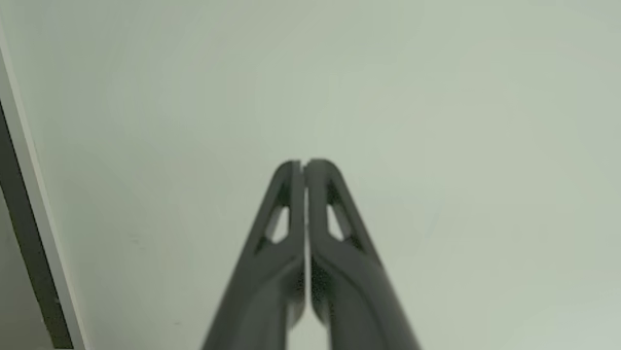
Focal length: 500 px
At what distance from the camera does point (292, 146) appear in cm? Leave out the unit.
75.4
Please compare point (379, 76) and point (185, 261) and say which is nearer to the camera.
point (379, 76)
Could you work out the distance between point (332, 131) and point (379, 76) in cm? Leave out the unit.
10.6
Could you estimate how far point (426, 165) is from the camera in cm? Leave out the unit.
77.0
